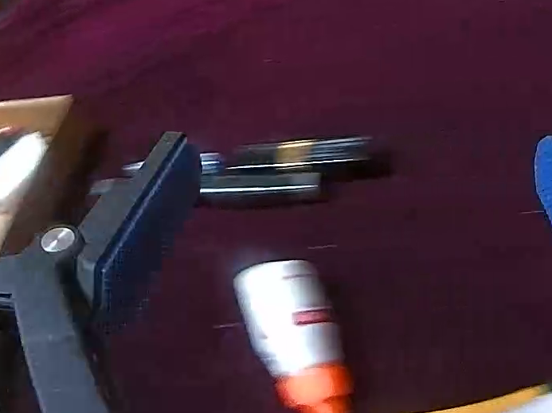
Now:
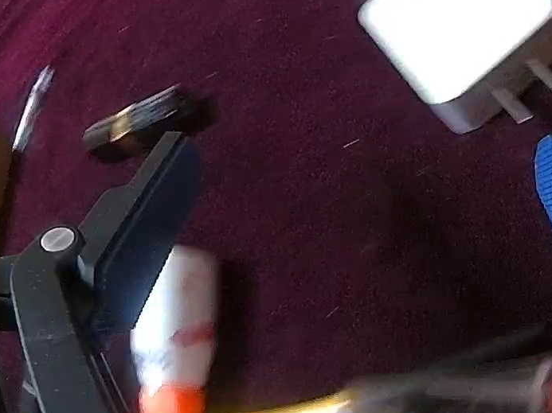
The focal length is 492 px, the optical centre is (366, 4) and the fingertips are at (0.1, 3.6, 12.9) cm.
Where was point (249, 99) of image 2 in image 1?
[421, 162]
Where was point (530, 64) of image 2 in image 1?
out of view
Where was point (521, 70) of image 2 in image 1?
out of view
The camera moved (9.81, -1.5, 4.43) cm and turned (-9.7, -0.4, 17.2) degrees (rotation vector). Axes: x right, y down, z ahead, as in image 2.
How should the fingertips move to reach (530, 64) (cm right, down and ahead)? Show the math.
In image 1: out of view, so can't triangulate
Depth ~ 13.8 cm
Right of the camera ~ 4.8 cm
Down from the camera ~ 1.8 cm
From the fingertips = (right, down, depth) - fingertips = (4.8, 1.8, 13.8) - (0.1, 3.6, 12.9) = (4.7, -1.8, 0.9) cm
If I closed now, would that point be between the fingertips? maybe
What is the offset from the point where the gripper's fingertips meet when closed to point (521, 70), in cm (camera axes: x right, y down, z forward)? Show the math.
In image 1: out of view, so can't triangulate
Depth ~ 13.8 cm
Right of the camera ~ 4.5 cm
Down from the camera ~ 1.9 cm
From the fingertips = (right, down, depth) - fingertips = (4.5, 1.9, 13.8) - (0.1, 3.6, 12.9) = (4.4, -1.7, 0.9) cm
If I closed now, would that point be between the fingertips? maybe
